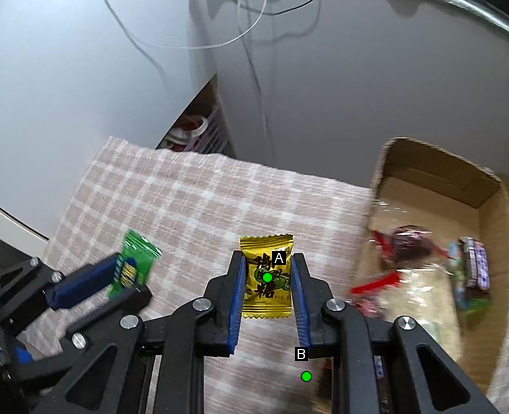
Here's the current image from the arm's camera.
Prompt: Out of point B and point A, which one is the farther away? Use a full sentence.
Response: Ranking point B and point A by depth, the farther comes out as point B.

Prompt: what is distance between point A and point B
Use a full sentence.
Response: Point B lies at a distance from point A of about 0.138 m.

